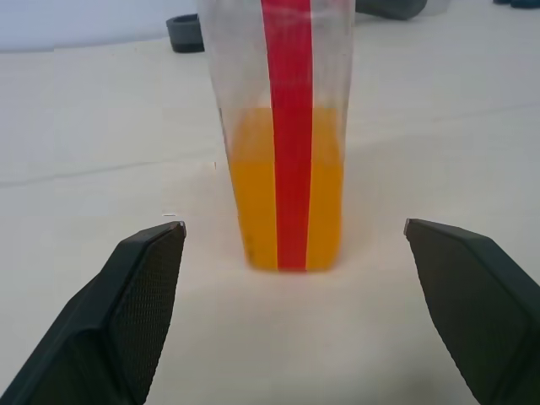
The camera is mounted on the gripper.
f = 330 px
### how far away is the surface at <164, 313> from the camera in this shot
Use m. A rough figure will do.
0.08 meters.

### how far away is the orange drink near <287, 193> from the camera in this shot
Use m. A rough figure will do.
0.12 meters.

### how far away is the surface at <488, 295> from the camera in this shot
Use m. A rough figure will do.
0.07 meters.

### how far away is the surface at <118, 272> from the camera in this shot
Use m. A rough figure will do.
0.07 meters.

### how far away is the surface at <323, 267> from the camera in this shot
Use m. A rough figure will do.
0.14 meters.

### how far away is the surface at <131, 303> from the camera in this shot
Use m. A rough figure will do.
0.06 meters.

